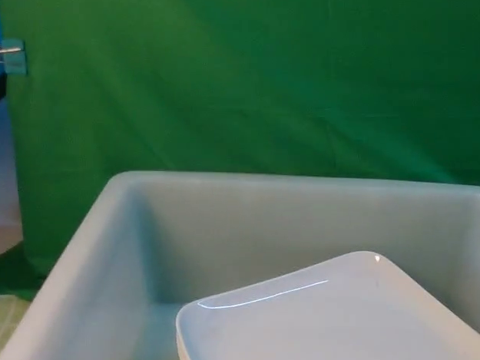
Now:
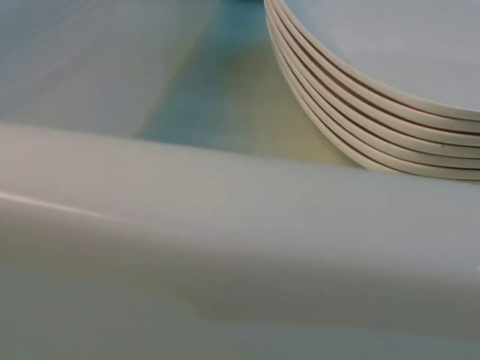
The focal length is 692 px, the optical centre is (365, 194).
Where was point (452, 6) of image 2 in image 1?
[327, 317]
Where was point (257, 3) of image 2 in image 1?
[175, 305]
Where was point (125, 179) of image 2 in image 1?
out of view
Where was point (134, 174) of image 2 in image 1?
out of view
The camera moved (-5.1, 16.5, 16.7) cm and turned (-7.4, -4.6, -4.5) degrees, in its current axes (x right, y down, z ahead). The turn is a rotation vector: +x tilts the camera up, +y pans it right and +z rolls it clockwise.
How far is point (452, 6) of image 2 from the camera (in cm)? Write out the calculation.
Same point in image 1: (327, 317)
Lens distortion: small
With the camera's turn undone = (327, 317) rotated by (7.4, 4.6, 4.5) degrees = (377, 225)
Parallax in y = 225 - 6 = 219 px
Pixels from centre = 225 - 194 = 31 px
Depth = (focal length * move down - pixels from centre * move ahead) / parallax = (692 * 16.5 - 31 * 16.7) / 219 = (11418 - 517.7) / 219 = 10900.3 / 219 = 49.8 cm
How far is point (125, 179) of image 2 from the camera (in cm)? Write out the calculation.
Same point in image 1: out of view, so can't triangulate
Depth ~ 13.0 cm
